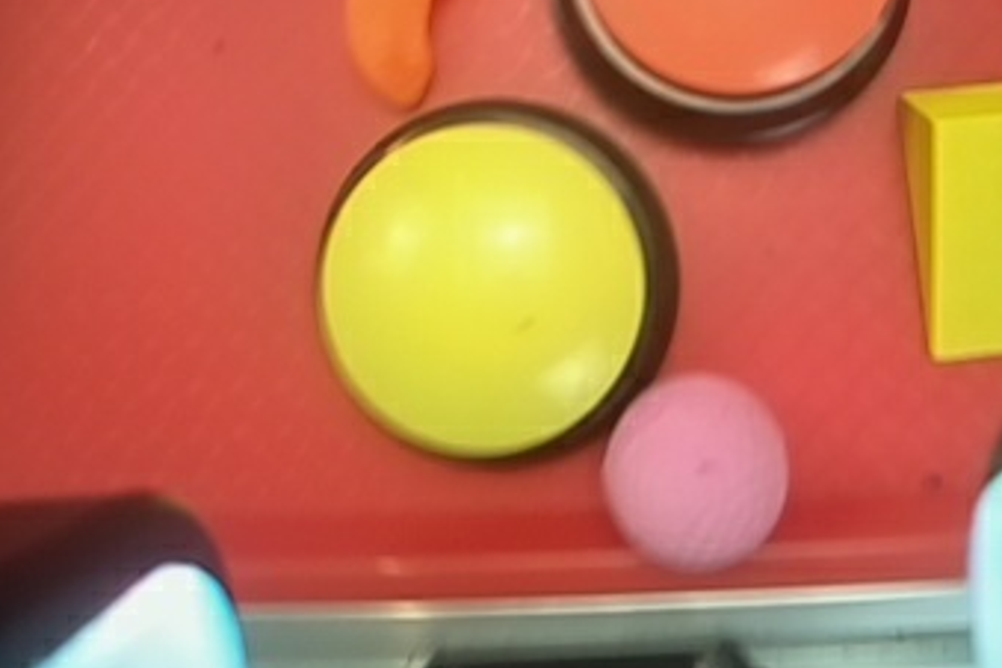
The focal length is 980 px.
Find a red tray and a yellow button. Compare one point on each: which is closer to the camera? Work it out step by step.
Red tray: at (66, 459), depth ~ 25.0 cm
Yellow button: at (489, 282), depth ~ 20.7 cm
Compare the depths: 20.7 < 25.0
Closer to the camera: yellow button
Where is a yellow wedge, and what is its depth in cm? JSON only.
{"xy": [988, 220], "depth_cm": 23.0}
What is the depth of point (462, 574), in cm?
23.3
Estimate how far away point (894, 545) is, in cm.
22.7
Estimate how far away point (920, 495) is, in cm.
24.0
